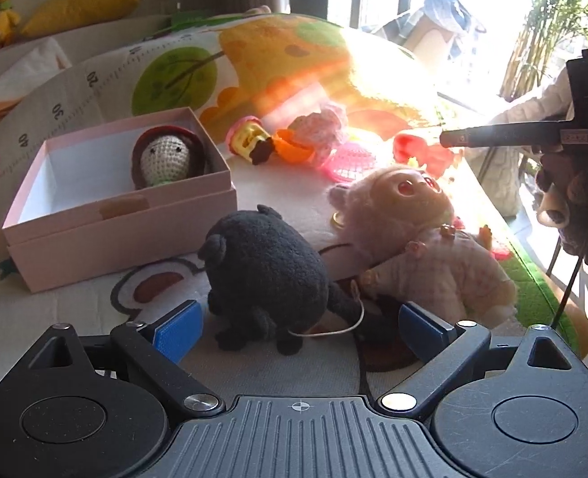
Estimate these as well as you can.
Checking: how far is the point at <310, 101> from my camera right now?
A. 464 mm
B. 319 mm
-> A
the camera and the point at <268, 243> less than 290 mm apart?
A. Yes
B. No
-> A
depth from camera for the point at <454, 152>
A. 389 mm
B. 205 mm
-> A
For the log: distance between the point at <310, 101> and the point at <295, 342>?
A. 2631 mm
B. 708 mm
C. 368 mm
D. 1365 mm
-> C
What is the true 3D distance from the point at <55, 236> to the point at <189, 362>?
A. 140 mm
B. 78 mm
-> A
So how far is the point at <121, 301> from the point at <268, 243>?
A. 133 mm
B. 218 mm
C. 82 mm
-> A
